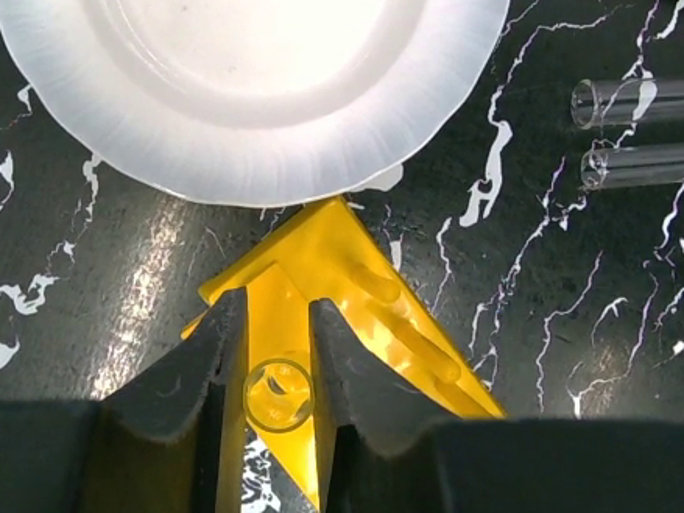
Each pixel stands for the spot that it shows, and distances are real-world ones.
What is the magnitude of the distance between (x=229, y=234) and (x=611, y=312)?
18.6 centimetres

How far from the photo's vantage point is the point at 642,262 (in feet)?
0.990

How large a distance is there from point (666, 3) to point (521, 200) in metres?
0.115

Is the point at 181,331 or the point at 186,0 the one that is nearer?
the point at 186,0

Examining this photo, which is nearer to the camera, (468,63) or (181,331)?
(468,63)

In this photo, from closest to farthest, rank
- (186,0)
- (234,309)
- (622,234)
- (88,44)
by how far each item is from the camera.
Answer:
(234,309)
(88,44)
(186,0)
(622,234)

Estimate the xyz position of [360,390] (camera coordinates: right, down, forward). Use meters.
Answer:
(0.003, 0.019, 0.089)

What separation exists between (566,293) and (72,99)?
23.7 centimetres

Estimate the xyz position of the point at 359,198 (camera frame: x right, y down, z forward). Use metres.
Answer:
(0.007, -0.027, 0.282)

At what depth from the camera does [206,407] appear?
0.080 m

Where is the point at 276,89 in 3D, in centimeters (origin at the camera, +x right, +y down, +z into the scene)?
(-2.9, -7.3, 26.1)

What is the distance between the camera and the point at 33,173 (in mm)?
263

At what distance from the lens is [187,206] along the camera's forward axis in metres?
0.273

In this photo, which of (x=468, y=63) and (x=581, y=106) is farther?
(x=581, y=106)

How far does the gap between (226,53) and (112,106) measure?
58 mm

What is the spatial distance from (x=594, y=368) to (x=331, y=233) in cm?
15.1

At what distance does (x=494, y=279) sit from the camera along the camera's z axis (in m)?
0.294

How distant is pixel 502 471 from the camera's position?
3.7 centimetres

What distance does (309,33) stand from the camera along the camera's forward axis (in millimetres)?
262

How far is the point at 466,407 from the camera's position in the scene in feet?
0.819

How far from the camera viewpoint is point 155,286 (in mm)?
274

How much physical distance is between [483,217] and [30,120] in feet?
0.699

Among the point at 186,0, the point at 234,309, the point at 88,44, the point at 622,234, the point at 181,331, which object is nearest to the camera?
the point at 234,309
